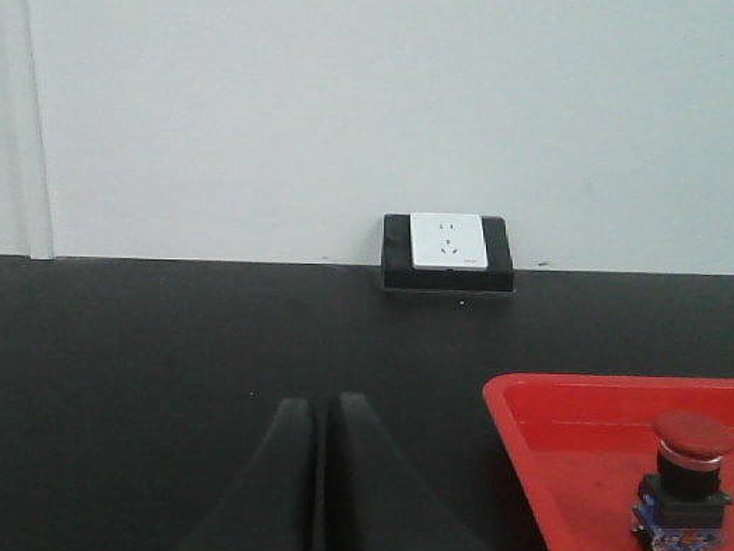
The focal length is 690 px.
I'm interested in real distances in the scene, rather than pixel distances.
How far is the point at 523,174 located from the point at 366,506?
0.812 m

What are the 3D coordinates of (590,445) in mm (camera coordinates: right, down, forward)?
(154, 117, 493)

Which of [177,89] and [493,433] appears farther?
[177,89]

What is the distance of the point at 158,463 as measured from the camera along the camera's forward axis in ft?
1.488

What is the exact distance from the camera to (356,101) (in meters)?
0.824

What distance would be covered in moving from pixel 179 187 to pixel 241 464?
0.483 m

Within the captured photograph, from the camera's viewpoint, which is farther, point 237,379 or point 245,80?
point 245,80

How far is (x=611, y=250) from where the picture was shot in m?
0.891

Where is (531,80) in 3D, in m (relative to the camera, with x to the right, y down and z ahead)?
(0.191, -0.226, 0.821)

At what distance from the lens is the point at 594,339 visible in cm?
68.9

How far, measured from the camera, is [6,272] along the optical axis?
804 mm

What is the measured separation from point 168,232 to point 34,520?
517 mm

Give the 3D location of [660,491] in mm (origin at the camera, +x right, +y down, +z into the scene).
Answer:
(154, 114, 379)

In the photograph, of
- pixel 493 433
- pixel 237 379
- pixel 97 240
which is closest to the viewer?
pixel 493 433

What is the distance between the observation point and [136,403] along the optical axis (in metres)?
0.527

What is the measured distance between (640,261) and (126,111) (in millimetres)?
659

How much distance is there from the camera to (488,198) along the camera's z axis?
0.866m

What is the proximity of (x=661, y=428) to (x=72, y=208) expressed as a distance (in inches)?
28.74

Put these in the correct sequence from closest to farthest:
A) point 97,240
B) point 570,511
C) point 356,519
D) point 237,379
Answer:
point 356,519 < point 570,511 < point 237,379 < point 97,240

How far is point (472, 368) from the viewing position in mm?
611

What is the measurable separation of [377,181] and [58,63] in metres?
0.403

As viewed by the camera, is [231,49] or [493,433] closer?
[493,433]

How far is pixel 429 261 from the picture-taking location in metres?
0.800
